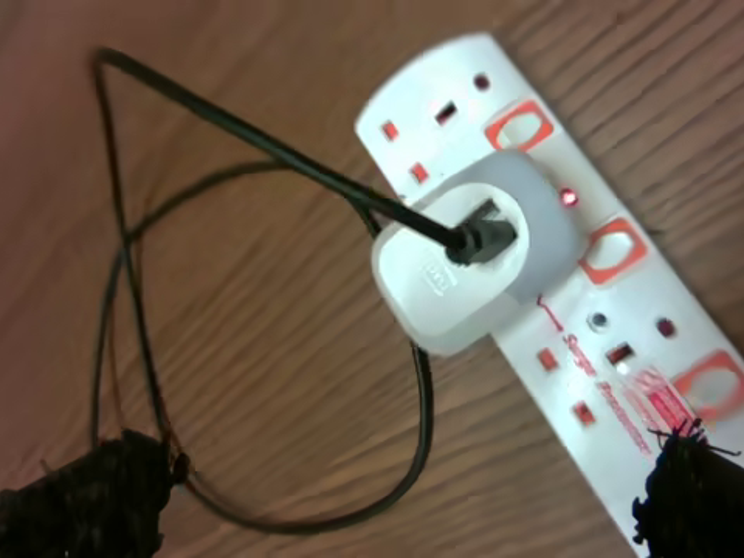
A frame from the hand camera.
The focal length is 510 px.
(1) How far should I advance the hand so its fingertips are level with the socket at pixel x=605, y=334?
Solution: 7.8 centimeters.
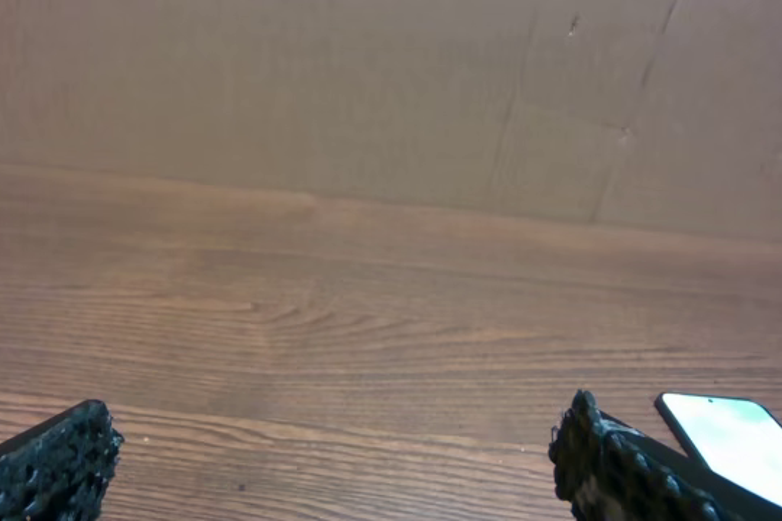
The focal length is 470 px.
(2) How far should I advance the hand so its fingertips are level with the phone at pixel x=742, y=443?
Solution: 15.2 centimeters.
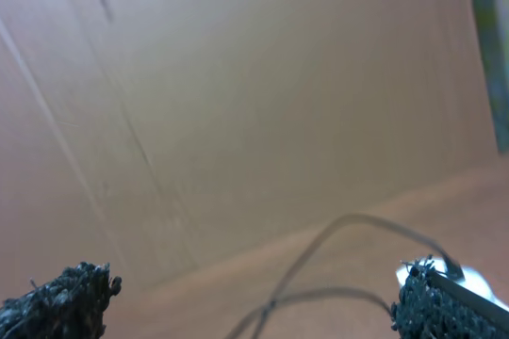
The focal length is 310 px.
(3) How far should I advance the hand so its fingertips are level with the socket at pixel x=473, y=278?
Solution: 14.6 centimeters.
